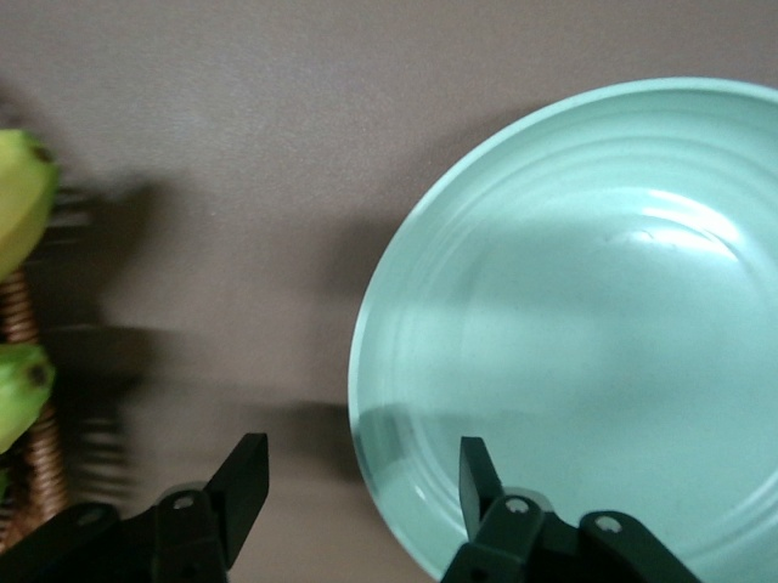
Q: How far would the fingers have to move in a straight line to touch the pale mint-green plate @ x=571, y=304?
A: Measured at the fingertips, my distance to the pale mint-green plate is 0.097m.
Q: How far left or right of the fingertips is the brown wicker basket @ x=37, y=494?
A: The sideways correction needed to align the end effector with the brown wicker basket is 0.110m to the left.
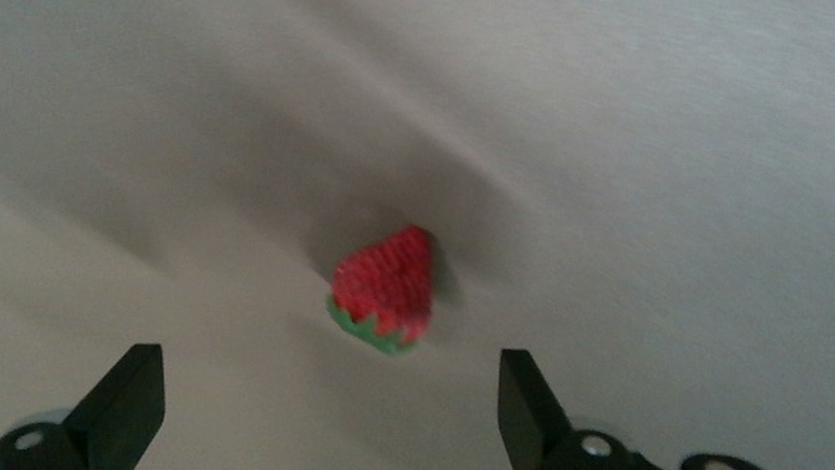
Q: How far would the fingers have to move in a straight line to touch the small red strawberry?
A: Measured at the fingertips, my distance to the small red strawberry is 0.031m.
